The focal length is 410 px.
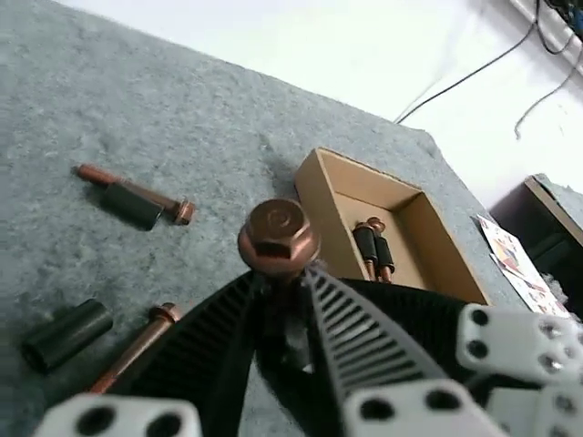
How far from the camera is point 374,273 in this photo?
0.345 metres

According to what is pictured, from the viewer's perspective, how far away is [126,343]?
198 mm

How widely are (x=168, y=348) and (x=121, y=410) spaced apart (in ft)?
0.066

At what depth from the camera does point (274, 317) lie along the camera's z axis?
0.119 metres

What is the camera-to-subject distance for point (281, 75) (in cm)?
54.7

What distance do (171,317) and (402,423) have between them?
6.54 inches

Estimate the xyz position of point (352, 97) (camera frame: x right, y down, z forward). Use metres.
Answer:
(0.096, -0.189, 0.637)

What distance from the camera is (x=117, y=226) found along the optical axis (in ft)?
0.792

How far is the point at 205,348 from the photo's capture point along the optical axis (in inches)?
3.64

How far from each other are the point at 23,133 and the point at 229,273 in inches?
5.96

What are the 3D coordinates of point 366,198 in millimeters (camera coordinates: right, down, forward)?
(78, -21, 426)

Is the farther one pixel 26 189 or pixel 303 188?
pixel 303 188

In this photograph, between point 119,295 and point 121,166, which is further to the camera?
point 121,166

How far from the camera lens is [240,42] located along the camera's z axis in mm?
485

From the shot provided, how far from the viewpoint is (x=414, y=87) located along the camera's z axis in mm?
680

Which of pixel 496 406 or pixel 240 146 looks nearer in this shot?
pixel 496 406

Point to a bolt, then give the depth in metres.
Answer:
[278, 238], 0.107 metres

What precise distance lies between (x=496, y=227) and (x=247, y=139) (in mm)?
425
